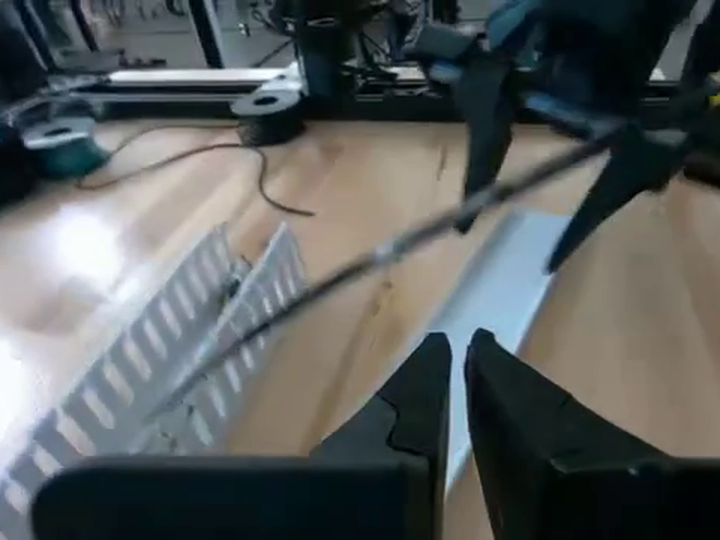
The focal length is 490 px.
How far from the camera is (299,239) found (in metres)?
0.356

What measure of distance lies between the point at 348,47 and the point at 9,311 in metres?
0.367

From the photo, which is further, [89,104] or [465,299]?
[89,104]

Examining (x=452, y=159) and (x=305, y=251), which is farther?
(x=452, y=159)

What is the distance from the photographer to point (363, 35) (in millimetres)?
501

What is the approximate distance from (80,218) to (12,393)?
0.626 feet

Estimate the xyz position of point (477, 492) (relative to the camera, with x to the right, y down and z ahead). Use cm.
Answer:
(4.8, 9.0, 19.2)

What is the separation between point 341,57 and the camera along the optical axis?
49.3 cm

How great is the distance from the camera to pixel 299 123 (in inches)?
20.01

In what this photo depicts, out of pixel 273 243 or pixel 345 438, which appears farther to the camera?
pixel 273 243

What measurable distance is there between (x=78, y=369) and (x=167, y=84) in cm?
46.6

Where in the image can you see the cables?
[374, 263]

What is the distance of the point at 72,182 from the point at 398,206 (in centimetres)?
31.9

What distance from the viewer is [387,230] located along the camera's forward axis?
350 millimetres

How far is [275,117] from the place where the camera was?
0.485 m

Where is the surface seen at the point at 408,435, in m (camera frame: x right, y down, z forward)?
(0.006, 0.021, 0.062)

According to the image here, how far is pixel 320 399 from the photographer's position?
24.1 cm

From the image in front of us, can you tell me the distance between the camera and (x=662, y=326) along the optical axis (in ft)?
0.802
